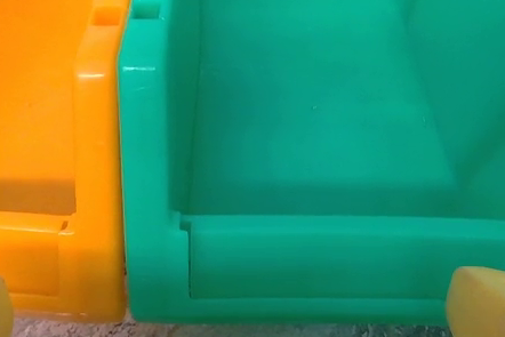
Input: I need to point straight at the green bin at (314, 79). How much left/right, how much up/down? Tell me briefly.
Output: It needs 1.5 inches right and 0.3 inches up.
Input: How far is the green bin at (314, 79) in front of your fingers, counting only the direction they point? Tell me briefly.
Output: Approximately 4.6 inches.
